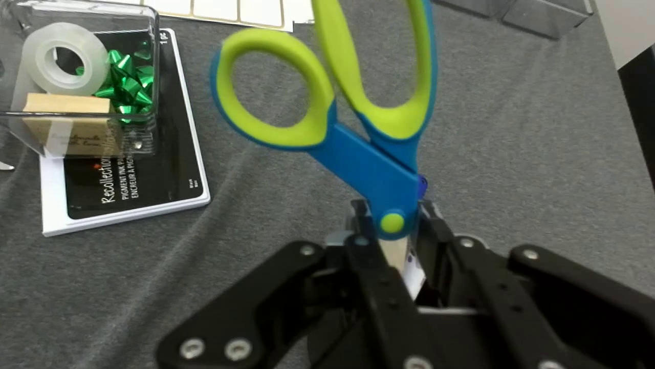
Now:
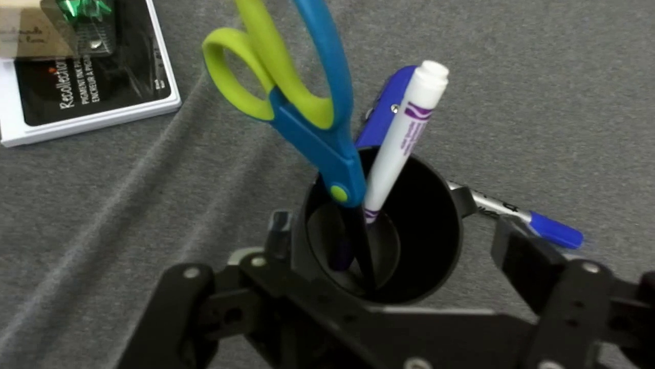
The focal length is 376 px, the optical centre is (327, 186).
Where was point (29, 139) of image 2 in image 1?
[69, 230]
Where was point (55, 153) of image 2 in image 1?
[89, 243]
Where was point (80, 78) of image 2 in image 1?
[122, 174]
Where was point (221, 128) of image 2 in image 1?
[244, 224]
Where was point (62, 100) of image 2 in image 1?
[104, 195]
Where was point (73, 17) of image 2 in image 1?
[124, 119]
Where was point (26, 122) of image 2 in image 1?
[69, 215]
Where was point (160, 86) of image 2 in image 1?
[194, 185]
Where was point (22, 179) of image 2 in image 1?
[56, 268]
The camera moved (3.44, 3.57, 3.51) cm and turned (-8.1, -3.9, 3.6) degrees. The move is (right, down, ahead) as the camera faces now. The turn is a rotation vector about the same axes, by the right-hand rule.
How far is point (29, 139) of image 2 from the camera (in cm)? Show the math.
Match in image 1: (69, 230)
Lens distortion: small
With the camera's turn undone = (69, 230) rotated by (8.1, 3.9, -3.6) degrees = (109, 190)
Parallax in x = 109 - 29 = 80 px
Pixels from centre = 109 - 327 = -218 px
Depth = (focal length * move right - pixels from centre * move ahead) / parallax = (376 * 3.44 - (-218) * 3.51) / 80 = (1293.44 - (-765.18)) / 80 = 2058.62 / 80 = 25.7 cm
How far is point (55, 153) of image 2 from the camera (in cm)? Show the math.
Match in image 1: (89, 243)
Lens distortion: small
With the camera's turn undone = (89, 243) rotated by (8.1, 3.9, -3.6) degrees = (128, 202)
Parallax in x = 128 - 55 = 73 px
Pixels from centre = 128 - 327 = -199 px
Depth = (focal length * move right - pixels from centre * move ahead) / parallax = (376 * 3.44 - (-199) * 3.51) / 73 = (1293.44 - (-698.49)) / 73 = 1991.93 / 73 = 27.3 cm
